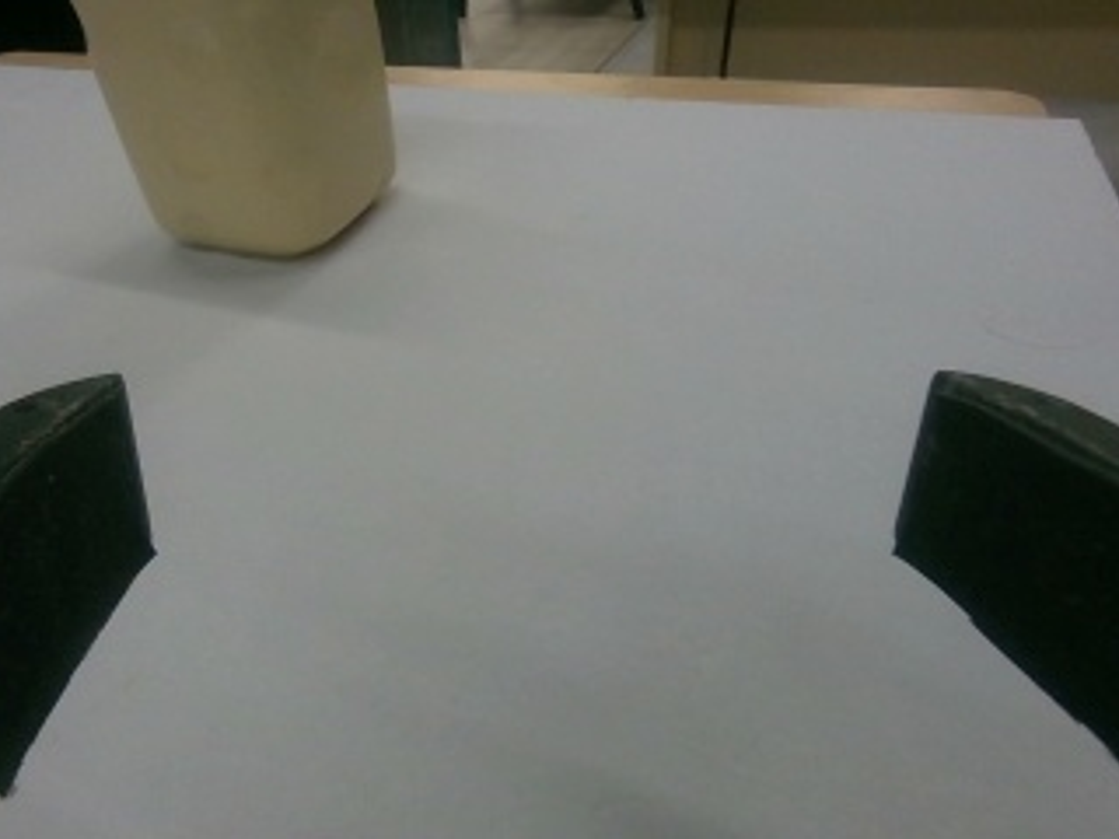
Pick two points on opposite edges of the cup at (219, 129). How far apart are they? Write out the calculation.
Actual size ≈ 10.0 cm
Opposite edges: (117, 129), (389, 129)
Size in pixels = 389 - 117 = 272 px
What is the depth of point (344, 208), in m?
0.288
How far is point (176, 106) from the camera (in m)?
0.253
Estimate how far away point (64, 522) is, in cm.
7.3
